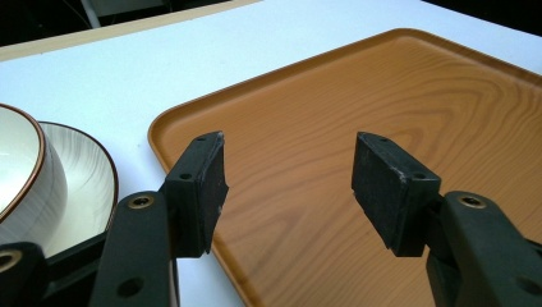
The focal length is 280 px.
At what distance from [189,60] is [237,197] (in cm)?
20.5

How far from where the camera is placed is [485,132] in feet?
0.81

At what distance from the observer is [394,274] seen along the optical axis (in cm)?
15.9

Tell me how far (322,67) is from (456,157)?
16.7 centimetres

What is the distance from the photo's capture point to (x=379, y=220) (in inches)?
3.53

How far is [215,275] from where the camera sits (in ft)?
0.51

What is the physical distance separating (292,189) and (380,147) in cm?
10.9

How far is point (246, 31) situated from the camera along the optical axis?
381 mm

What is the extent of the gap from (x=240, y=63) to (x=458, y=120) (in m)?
0.23

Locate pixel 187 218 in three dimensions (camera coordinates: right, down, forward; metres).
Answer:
(-0.024, 0.018, 0.078)

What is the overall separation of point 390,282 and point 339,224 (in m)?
0.04

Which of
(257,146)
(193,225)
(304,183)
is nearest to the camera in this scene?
(193,225)

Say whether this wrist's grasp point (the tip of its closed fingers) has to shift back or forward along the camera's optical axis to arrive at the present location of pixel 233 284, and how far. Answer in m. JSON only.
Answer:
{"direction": "forward", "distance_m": 0.031}

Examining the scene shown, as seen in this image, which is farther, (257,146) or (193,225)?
(257,146)

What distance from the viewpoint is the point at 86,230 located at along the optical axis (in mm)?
165

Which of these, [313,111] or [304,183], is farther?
[313,111]

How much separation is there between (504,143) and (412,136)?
0.08 metres

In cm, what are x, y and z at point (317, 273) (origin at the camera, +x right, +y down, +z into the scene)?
(2.6, 6.8, 15.7)

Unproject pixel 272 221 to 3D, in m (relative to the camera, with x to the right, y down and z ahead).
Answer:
(0.001, 0.044, 0.179)

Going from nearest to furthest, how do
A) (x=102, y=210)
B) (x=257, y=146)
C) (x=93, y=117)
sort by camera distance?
(x=102, y=210) → (x=257, y=146) → (x=93, y=117)

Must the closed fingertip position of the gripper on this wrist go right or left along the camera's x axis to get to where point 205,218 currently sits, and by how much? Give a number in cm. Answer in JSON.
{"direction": "left", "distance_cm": 2.9}

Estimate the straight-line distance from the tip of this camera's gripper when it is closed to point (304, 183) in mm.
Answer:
93

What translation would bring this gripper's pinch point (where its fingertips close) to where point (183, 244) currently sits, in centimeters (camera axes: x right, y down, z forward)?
(-3.5, 2.5, -3.1)

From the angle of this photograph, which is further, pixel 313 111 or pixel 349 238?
pixel 313 111

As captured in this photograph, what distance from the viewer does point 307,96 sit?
0.905 ft

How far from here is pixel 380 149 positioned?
0.09m

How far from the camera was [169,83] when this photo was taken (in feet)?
0.96
